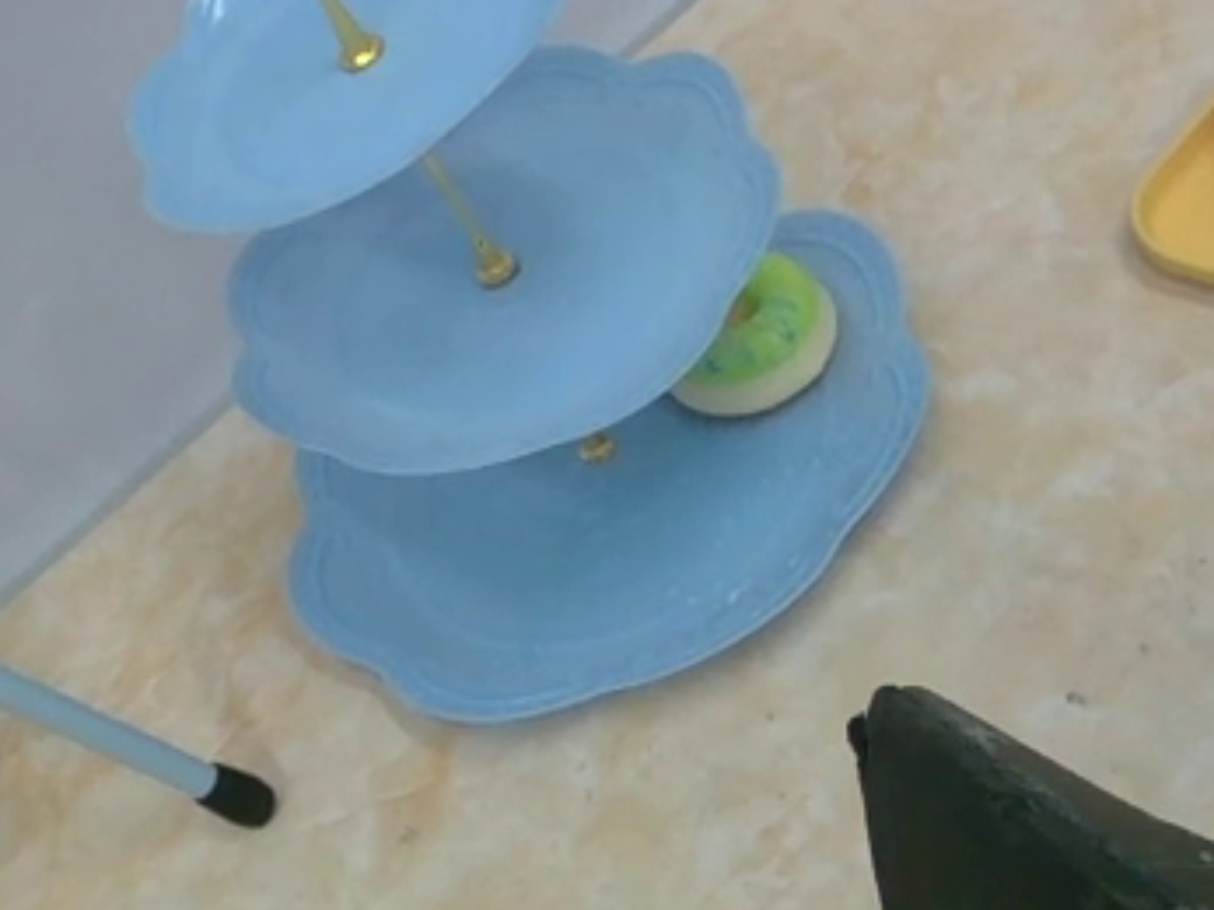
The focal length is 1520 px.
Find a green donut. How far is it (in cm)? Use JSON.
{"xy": [764, 362], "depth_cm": 55.8}
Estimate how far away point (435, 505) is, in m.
0.612
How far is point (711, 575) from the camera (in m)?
0.531
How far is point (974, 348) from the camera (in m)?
0.553
